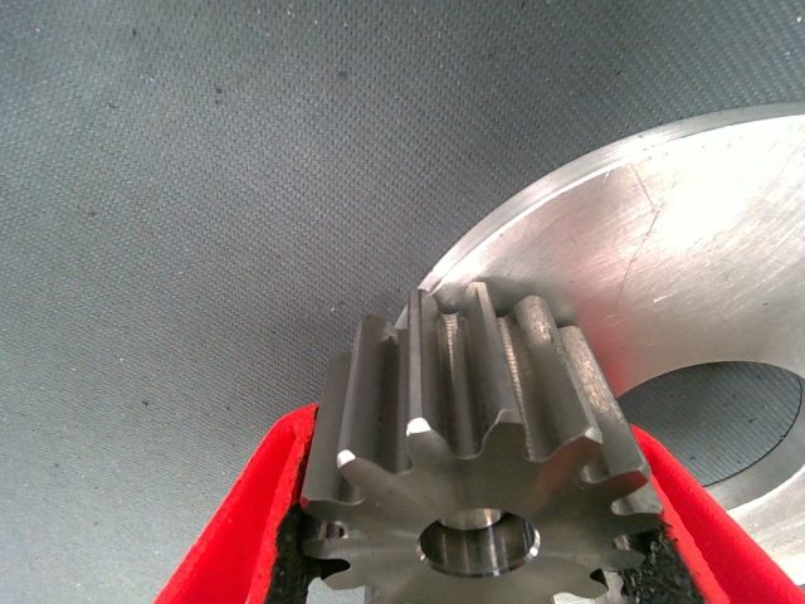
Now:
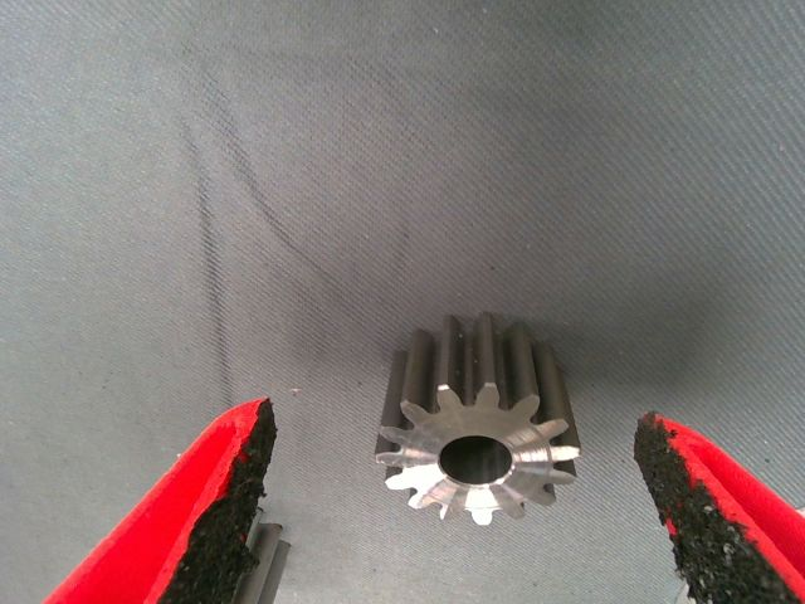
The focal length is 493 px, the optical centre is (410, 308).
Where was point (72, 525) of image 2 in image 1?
out of view
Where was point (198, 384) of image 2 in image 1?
out of view
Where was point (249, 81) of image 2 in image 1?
out of view
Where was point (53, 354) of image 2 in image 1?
out of view
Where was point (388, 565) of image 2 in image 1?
out of view
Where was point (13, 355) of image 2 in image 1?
out of view
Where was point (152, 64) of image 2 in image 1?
out of view
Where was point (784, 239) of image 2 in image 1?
out of view
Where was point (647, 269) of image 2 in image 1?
out of view
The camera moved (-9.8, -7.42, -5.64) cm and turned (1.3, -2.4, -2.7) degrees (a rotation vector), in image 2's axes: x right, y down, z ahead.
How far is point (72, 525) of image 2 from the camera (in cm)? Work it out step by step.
Match in image 1: out of view, so can't triangulate
Depth by eye ~ 17.8 cm
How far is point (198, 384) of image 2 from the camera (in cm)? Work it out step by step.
Match in image 1: out of view, so can't triangulate
Depth by eye ~ 13.3 cm
